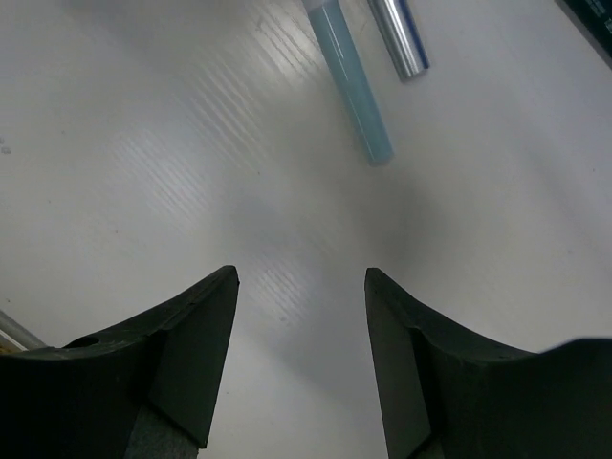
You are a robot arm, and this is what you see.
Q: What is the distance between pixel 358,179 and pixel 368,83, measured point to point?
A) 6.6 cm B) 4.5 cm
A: B
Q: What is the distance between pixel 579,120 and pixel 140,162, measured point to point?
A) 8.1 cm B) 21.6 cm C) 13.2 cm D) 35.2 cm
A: B
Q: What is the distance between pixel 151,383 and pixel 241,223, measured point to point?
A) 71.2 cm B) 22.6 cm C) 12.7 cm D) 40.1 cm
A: C
